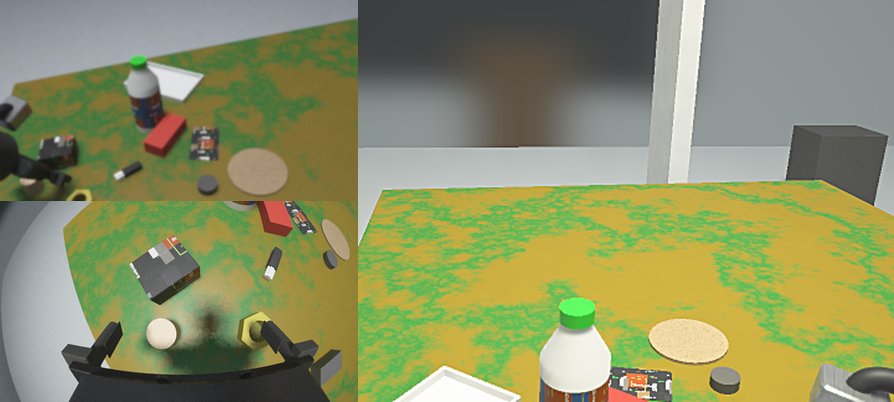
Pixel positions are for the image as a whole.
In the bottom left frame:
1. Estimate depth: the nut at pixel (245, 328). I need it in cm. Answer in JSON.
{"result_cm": 13.9}
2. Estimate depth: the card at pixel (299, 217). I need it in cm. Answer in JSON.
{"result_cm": 16.8}
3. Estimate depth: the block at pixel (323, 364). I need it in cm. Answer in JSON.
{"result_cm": 11.0}
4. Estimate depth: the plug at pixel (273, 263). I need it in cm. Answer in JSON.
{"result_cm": 15.3}
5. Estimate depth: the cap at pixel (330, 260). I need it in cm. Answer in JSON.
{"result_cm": 13.6}
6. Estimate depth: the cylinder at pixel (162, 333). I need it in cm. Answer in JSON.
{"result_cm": 14.0}
